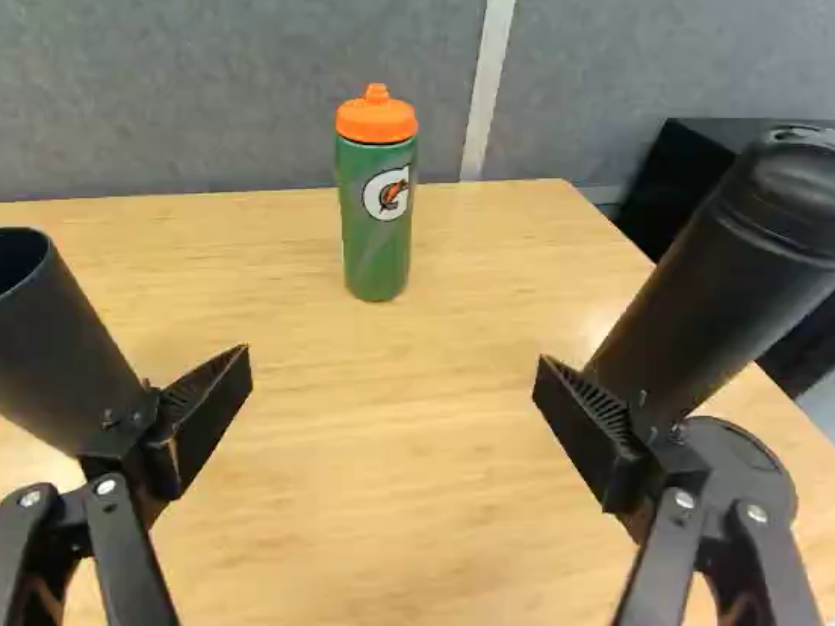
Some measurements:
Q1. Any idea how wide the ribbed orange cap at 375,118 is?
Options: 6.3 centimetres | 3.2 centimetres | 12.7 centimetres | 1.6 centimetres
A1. 6.3 centimetres

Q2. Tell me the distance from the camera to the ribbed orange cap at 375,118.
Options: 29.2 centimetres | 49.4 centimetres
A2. 29.2 centimetres

